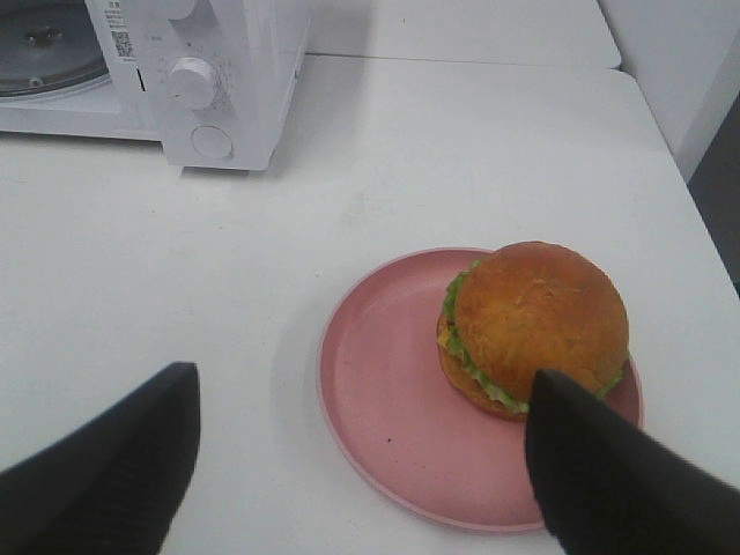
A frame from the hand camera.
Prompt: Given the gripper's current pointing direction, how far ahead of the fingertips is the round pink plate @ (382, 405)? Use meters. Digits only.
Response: 0.219

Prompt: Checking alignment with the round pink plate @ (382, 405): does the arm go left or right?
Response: right

